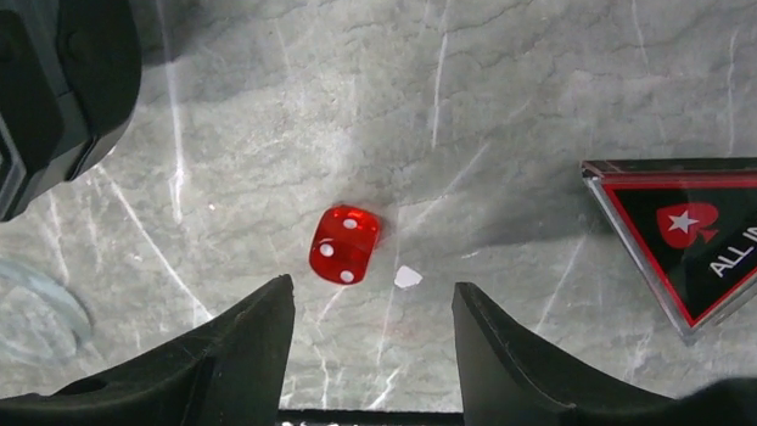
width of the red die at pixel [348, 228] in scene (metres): 0.017
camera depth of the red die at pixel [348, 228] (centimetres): 15.8
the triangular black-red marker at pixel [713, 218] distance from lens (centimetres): 13.6
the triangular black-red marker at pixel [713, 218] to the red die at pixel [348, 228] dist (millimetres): 99
